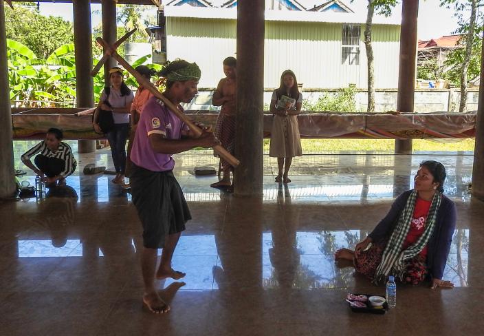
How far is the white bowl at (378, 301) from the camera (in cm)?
356.6
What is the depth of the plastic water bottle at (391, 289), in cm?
368.9
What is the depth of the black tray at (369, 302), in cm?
353.1
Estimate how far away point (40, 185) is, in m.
7.188
